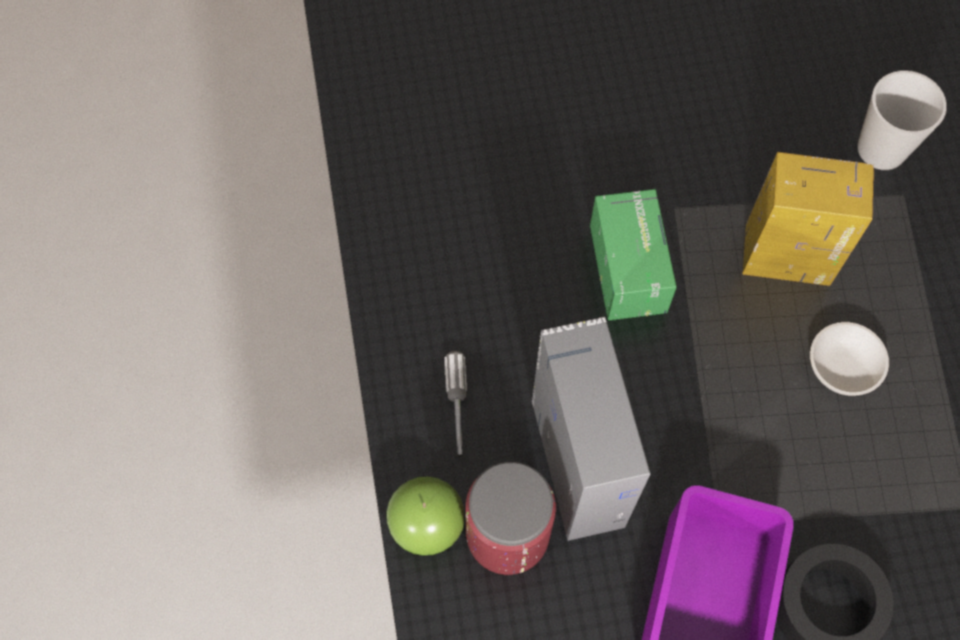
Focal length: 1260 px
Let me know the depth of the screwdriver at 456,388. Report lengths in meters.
around 1.37 metres

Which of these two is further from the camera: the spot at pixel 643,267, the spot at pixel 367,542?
the spot at pixel 367,542

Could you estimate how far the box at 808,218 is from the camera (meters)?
around 1.30 metres

